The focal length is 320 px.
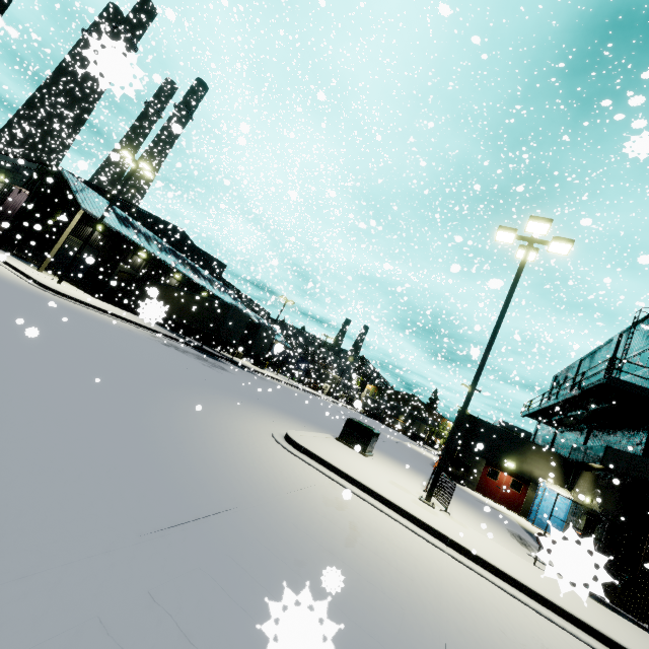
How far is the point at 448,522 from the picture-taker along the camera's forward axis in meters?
9.09

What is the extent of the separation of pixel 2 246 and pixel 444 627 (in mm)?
34980

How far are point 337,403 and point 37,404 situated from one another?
58.3 metres

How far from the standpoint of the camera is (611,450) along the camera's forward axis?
15.9 metres

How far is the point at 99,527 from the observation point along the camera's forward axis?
9.98ft

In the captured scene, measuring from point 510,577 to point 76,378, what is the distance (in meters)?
10.1

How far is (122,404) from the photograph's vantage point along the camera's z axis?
6453mm

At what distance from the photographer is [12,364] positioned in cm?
571

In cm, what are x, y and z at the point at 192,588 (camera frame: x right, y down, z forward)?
(-117, 233, 286)

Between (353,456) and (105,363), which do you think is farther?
(353,456)

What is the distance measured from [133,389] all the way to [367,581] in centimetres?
643

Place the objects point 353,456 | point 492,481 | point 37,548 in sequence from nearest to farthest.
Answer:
point 37,548 → point 353,456 → point 492,481

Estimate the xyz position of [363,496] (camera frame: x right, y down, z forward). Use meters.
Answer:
(0.99, 4.35, 8.20)

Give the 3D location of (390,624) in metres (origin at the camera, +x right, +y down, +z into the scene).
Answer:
(0.77, 3.48, 3.77)

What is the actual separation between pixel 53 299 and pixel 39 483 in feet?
52.6

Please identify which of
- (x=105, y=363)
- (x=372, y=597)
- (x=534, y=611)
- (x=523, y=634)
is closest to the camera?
(x=372, y=597)

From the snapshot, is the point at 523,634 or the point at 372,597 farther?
the point at 523,634

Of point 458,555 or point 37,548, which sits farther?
point 458,555

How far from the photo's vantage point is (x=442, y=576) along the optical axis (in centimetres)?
590

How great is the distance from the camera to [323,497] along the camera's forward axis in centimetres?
693

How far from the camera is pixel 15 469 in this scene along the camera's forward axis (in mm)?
3248

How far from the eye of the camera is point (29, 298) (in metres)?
12.7

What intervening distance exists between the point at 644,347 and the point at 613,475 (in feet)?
26.8
